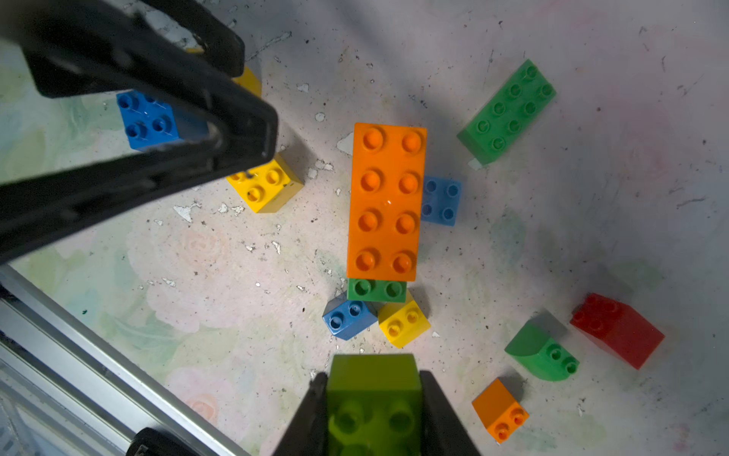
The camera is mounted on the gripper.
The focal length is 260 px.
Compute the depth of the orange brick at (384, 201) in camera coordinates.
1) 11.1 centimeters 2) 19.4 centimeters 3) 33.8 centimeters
1) 11.1 centimeters

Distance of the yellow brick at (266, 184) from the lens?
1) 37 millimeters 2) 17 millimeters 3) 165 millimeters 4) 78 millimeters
3) 165 millimeters

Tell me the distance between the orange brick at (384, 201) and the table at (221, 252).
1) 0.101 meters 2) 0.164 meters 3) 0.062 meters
2) 0.164 meters

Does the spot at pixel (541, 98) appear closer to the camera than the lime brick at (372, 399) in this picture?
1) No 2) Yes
1) No

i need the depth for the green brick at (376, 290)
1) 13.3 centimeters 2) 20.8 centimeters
1) 13.3 centimeters

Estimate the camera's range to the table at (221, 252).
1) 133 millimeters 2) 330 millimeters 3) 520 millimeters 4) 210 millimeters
4) 210 millimeters

